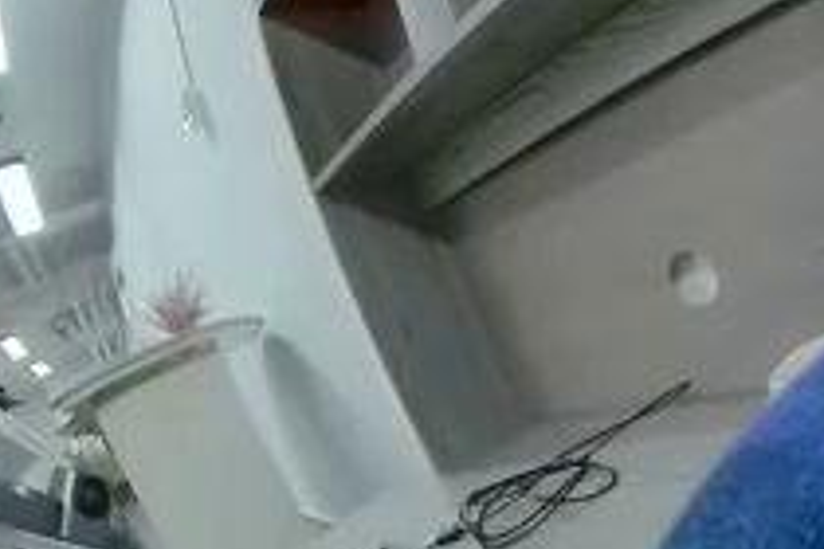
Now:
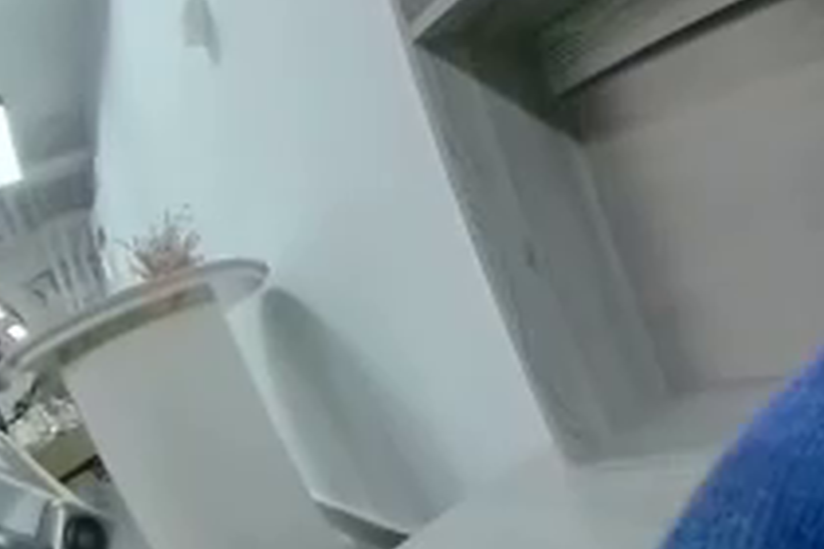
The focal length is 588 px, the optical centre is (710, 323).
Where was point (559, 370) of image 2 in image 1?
[432, 410]
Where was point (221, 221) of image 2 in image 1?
[224, 279]
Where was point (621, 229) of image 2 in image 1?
[483, 304]
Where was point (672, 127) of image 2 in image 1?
[501, 234]
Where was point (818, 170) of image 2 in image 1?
[587, 265]
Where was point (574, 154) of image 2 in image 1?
[444, 253]
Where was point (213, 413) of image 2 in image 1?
[219, 445]
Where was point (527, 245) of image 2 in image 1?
[406, 324]
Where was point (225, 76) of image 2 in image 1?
[220, 158]
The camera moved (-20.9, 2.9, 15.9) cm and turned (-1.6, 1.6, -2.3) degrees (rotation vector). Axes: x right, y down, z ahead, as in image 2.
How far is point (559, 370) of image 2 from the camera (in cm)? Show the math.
Match in image 1: (432, 410)
Lens distortion: too large to triangulate
Depth ≈ 44.2 cm
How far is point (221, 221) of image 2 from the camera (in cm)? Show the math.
Match in image 1: (224, 279)
Lens distortion: too large to triangulate
Depth ≈ 125.2 cm
